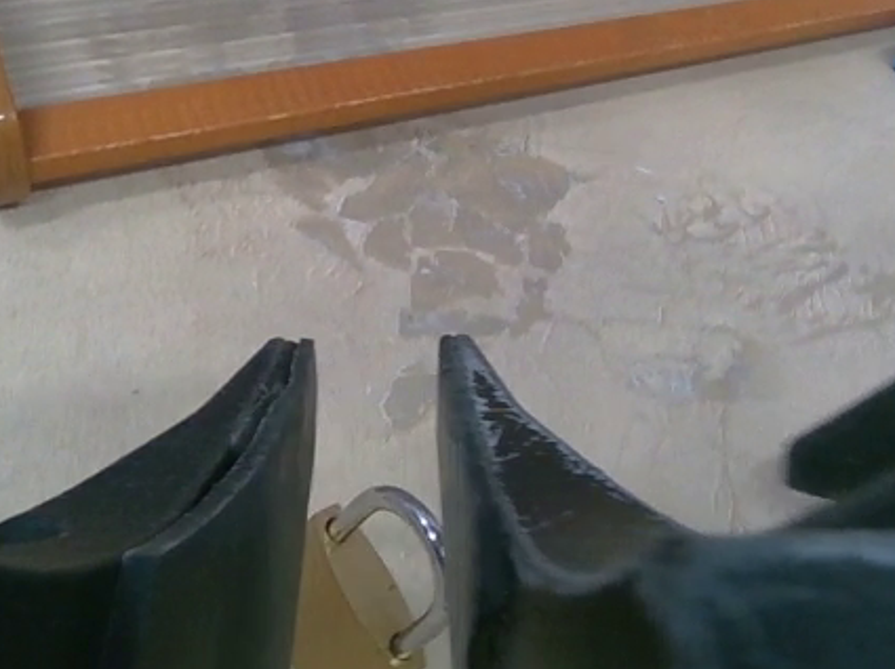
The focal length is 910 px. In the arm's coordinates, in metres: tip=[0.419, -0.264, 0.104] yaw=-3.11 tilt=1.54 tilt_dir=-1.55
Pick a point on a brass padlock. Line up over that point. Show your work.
Brass padlock: at (361, 640)
Going straight down, the gripper lands at: (296, 552)
Gap right in the image ≈ 0.015 m
Gap up in the image ≈ -0.020 m
Image right, in the arm's axes = (cos(yaw), sin(yaw)) = (cos(-3.11), sin(-3.11)) = (-1.000, -0.032)
Image up, in the arm's axes = (-sin(yaw), cos(yaw)) = (0.032, -1.000)
Move = gap right · image right + gap up · image up = 0.015 · (-1.000, -0.032) + (-0.020) · (0.032, -1.000) = (-0.016, 0.020) m
New position = tip + move = (0.419, -0.264) + (-0.016, 0.020) = (0.403, -0.244) m
Distance to move = √((-0.016)² + 0.020²) = 0.026 m
Lined up before moving (within 0.02 m)? 0.026 ≥ 0.02, so no
